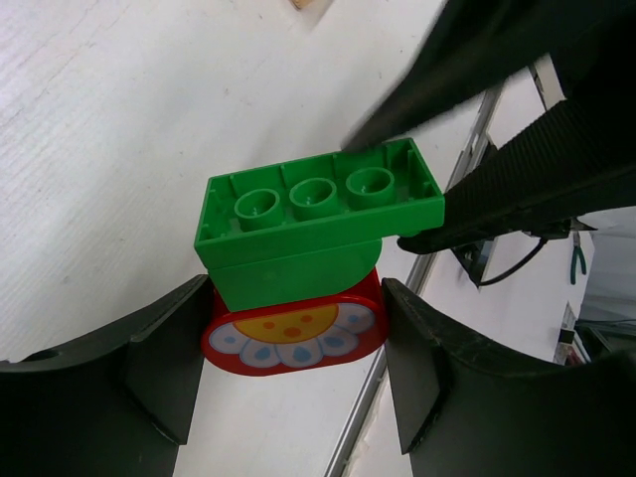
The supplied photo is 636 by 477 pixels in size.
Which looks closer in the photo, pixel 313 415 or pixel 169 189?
pixel 169 189

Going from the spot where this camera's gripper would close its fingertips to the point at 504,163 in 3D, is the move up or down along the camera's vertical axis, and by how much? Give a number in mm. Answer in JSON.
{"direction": "up", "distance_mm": 39}

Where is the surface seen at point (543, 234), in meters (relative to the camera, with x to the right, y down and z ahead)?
(0.290, -0.010, 0.483)

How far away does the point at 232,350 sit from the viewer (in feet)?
0.433

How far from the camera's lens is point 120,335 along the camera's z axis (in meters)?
0.088

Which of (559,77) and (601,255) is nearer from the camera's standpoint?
(559,77)

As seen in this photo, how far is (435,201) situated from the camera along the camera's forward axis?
0.316 ft

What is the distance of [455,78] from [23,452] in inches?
4.00

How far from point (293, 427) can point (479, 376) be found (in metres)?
0.347

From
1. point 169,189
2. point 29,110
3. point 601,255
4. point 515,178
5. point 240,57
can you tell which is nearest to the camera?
point 515,178

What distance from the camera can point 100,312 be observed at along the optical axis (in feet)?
0.847

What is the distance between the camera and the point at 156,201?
11.01 inches

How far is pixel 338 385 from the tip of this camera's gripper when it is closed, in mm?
289

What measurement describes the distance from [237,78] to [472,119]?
15.50 inches

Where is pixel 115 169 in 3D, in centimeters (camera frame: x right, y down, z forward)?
(-13.1, -4.9, 26.2)

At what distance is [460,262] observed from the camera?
1.796 ft

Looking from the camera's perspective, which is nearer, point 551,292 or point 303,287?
point 303,287

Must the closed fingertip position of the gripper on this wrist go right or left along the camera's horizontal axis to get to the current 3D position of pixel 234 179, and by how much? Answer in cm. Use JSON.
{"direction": "left", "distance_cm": 1.8}

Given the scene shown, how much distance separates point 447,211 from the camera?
0.113m

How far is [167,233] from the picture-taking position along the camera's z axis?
285mm

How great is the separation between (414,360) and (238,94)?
0.925 feet

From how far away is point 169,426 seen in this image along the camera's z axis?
102mm

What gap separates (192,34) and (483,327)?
1.825ft

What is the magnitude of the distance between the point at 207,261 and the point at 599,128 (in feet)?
0.351

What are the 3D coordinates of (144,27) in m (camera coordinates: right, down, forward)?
(-0.116, -0.151, 0.271)

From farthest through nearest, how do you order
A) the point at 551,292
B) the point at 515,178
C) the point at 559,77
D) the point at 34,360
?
the point at 551,292, the point at 559,77, the point at 515,178, the point at 34,360

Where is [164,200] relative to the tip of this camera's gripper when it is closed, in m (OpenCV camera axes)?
(-0.101, -0.047, 0.134)
